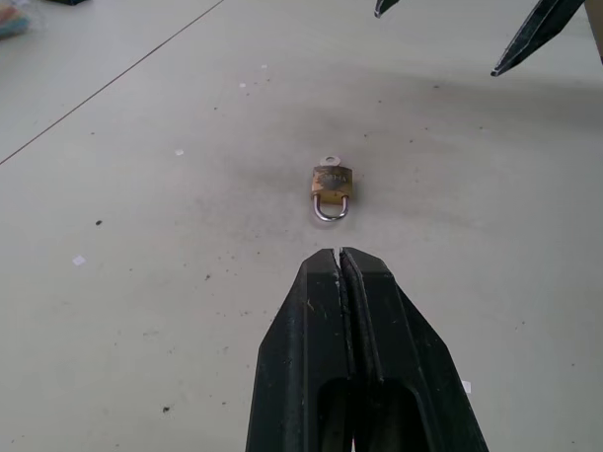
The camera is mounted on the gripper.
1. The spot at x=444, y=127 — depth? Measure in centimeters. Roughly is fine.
27 centimeters.
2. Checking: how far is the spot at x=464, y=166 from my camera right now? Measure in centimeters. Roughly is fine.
25 centimeters.
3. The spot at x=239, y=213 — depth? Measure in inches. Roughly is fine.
9 inches.
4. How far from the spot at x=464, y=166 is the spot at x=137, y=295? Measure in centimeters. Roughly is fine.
20 centimeters.
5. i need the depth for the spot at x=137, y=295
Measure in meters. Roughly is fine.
0.18 meters.
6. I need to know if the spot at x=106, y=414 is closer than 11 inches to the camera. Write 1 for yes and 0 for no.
1
